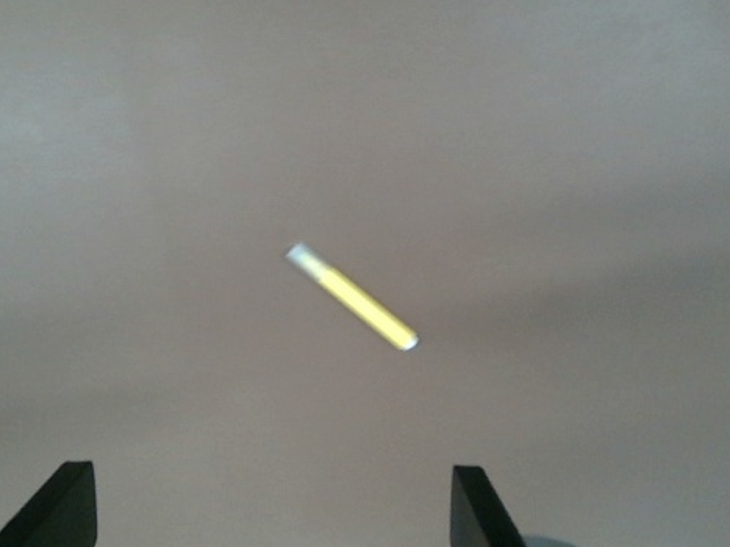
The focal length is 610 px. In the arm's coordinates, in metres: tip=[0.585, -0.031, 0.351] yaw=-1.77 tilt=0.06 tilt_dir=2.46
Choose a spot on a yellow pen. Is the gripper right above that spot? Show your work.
Yellow pen: pixel (363, 303)
Going straight down, the gripper lands at: (314, 260)
Error right in the image ≈ 0.040 m
Error up in the image ≈ -0.038 m
Image right, in the arm's axes = (cos(yaw), sin(yaw)) = (cos(-1.77), sin(-1.77)) = (-0.198, -0.980)
Image up, in the arm's axes = (-sin(yaw), cos(yaw)) = (0.980, -0.198)
Move = error right · image right + error up · image up = 0.040 · (-0.198, -0.980) + (-0.038) · (0.980, -0.198) = (-0.045, -0.032) m
New position = tip + move = (0.585, -0.031) + (-0.045, -0.032) = (0.540, -0.063) m
Distance to move = √((-0.045)² + (-0.032)²) = 0.055 m
Lined up (within 0.02 m)? 0.055 ≥ 0.02, so no
